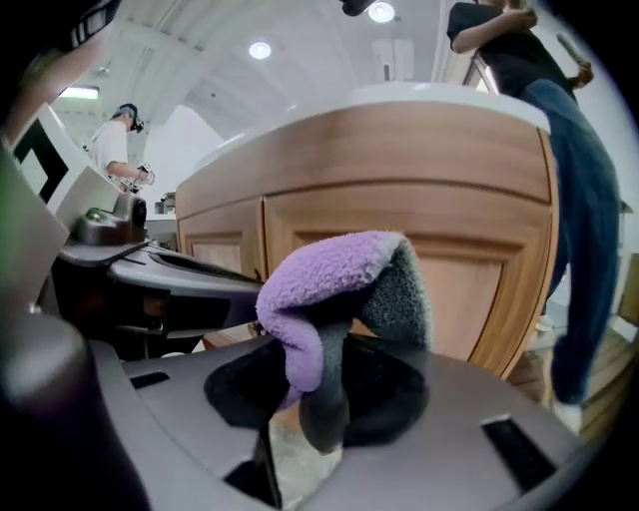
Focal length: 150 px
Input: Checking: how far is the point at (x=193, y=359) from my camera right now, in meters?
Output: I'd say 0.044 meters.
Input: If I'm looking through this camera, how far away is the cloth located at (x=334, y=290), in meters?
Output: Around 0.061 meters.
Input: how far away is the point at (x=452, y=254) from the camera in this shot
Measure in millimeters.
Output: 92 millimeters or so.
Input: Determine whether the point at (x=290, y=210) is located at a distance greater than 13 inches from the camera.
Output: no
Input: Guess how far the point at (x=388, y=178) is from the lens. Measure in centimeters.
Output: It's roughly 9.7 centimeters from the lens.
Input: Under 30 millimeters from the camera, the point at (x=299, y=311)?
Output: no
